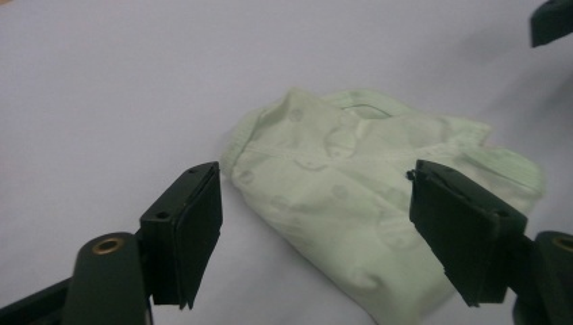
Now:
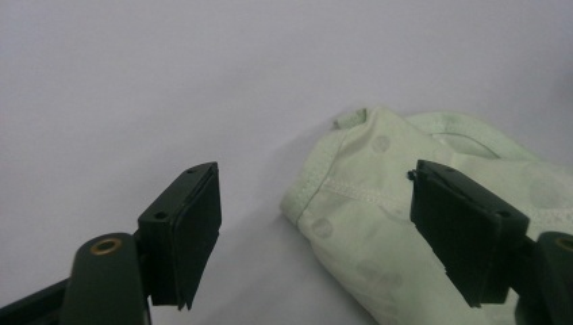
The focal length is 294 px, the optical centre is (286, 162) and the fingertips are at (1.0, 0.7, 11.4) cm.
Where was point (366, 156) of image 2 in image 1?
[284, 125]
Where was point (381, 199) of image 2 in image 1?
[296, 155]
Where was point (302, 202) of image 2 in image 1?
[231, 160]
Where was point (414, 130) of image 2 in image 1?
[322, 104]
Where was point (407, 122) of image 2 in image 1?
[317, 98]
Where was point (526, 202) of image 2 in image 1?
[407, 145]
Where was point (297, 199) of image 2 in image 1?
[228, 159]
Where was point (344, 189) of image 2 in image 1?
[264, 149]
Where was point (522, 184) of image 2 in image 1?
[403, 132]
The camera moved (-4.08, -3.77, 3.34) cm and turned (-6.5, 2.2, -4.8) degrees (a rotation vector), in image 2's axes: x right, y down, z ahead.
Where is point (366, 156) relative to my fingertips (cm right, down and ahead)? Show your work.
In image 1: (284, 125)
Lens distortion: small
Without the rotation = (284, 125) rotated by (6.5, -2.2, 4.8) degrees = (277, 90)
Disparity in x = 277 − 366 = -89 px
Pixels from centre = 277 − 286 = -9 px
Depth = (focal length × move right − pixels from centre × move ahead) / disparity = (294 × (-4.08) − (-9) × 3.34) / (-89) = (-1199.52 − (-30.06)) / (-89) = -1169.46 / (-89) = 13.1 cm
Right of the camera = (x − centre x) × depth / focal length = (366 − 286) × 13.1 / 294 = 3.6 cm
Down from the camera = (y − centre y) × depth / focal length = (156 − 162) × 13.1 / 294 = -0.3 cm
From the fingertips = (right, down, depth) − fingertips = (3.6, -0.3, 13.1) − (1.0, 0.7, 11.4) = (2.6, -1.0, 1.7) cm
Between the fingers? no
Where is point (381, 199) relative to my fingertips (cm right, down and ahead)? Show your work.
In image 1: (296, 155)
Lens distortion: small
Without the rotation = (296, 155) rotated by (6.5, -2.2, 4.8) degrees = (287, 122)
Disparity in x = 287 − 381 = -94 px
Pixels from centre = 287 − 286 = 1 px
Depth = (focal length × move right − pixels from centre × move ahead) / disparity = (294 × (-4.08) − 1 × 3.34) / (-94) = (-1199.52 − 3.34) / (-94) = -1202.86 / (-94) = 12.8 cm
Right of the camera = (x − centre x) × depth / focal length = (381 − 286) × 12.8 / 294 = 4.1 cm
Down from the camera = (y − centre y) × depth / focal length = (199 − 162) × 12.8 / 294 = 1.6 cm
From the fingertips = (right, down, depth) − fingertips = (4.1, 1.6, 12.8) − (1.0, 0.7, 11.4) = (3.1, 0.9, 1.4) cm
Between the fingers? maybe
